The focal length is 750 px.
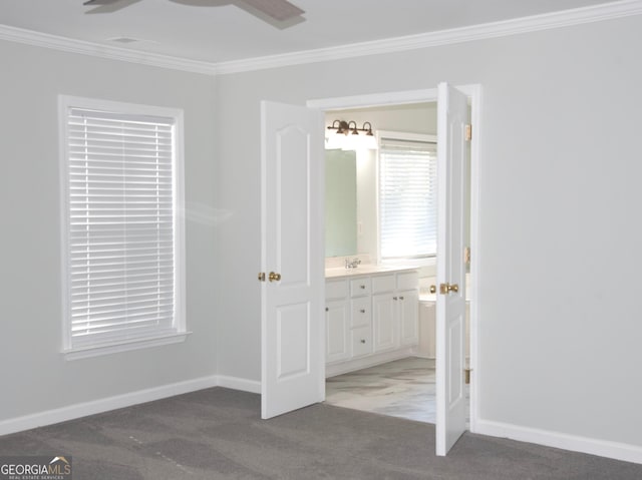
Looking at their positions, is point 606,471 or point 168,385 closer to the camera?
point 606,471

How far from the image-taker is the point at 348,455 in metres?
4.23

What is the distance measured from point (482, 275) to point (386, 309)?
2.18 meters

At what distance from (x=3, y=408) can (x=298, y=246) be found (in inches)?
82.8

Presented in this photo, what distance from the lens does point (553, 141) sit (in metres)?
4.30

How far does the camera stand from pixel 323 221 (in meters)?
5.33

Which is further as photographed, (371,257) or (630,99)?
(371,257)

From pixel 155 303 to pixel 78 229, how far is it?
834 millimetres

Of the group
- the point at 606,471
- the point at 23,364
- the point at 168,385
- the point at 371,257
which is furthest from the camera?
the point at 371,257

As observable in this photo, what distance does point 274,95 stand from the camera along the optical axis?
217 inches

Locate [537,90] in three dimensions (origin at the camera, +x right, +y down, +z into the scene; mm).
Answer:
(1253, -866, 4348)

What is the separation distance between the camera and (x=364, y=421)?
4.88m

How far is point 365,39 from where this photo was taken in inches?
191

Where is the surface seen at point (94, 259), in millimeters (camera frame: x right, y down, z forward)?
(-1523, 128, 5051)

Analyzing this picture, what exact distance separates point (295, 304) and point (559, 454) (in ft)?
6.26

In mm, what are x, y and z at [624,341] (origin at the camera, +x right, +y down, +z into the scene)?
(1661, 554, 4105)

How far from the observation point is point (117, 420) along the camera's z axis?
491 centimetres

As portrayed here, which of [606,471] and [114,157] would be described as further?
[114,157]

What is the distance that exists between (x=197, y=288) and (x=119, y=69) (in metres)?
1.69

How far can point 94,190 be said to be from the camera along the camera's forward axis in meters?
5.04

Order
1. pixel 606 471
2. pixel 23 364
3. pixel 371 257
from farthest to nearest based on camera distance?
pixel 371 257 > pixel 23 364 > pixel 606 471

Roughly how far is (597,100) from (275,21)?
1.88 metres

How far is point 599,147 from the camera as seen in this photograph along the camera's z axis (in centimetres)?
415
